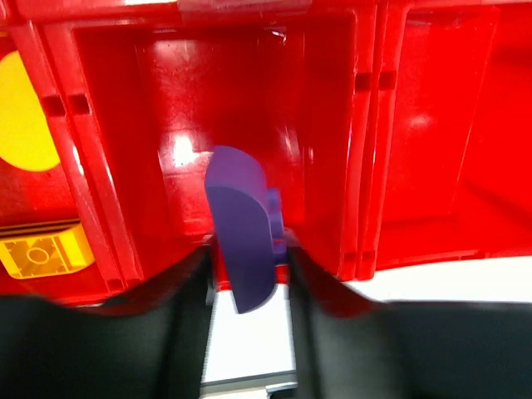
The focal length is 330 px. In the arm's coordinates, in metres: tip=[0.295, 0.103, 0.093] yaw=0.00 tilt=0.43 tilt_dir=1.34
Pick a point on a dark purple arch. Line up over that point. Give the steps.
Dark purple arch: at (241, 229)
Where the gripper would land: (251, 240)
Gap right in the image ≈ -0.005 m
Gap up in the image ≈ 0.019 m
Image right, in the arm's axes = (cos(yaw), sin(yaw)) = (cos(0.00), sin(0.00)) = (1.000, 0.000)
Image up, in the arm's axes = (-sin(yaw), cos(yaw)) = (0.000, 1.000)
Move = gap right * image right + gap up * image up = -0.005 * (1.000, 0.000) + 0.019 * (0.000, 1.000) = (-0.005, 0.019) m
Goal = tip + move = (0.295, 0.103) + (-0.005, 0.019) = (0.290, 0.122) m
Distance to move = sqrt((-0.005)^2 + 0.019^2) = 0.01965 m
Lined up before moving (within 0.02 m)? 0.01965 < 0.02, so yes
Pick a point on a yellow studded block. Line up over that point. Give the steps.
Yellow studded block: at (40, 253)
Where the gripper would land: (251, 240)
Gap right in the image ≈ -0.137 m
Gap up in the image ≈ -0.045 m
Image right, in the arm's axes = (cos(yaw), sin(yaw)) = (cos(0.00), sin(0.00)) = (1.000, 0.000)
Image up, in the arm's axes = (-sin(yaw), cos(yaw)) = (0.000, 1.000)
Move = gap right * image right + gap up * image up = -0.137 * (1.000, 0.000) + (-0.045) * (0.000, 1.000) = (-0.137, -0.045) m
Goal = tip + move = (0.295, 0.103) + (-0.137, -0.045) = (0.158, 0.058) m
Distance to move = sqrt((-0.137)^2 + (-0.045)^2) = 0.144 m
Lined up before moving (within 0.02 m)? 0.144 >= 0.02, so no
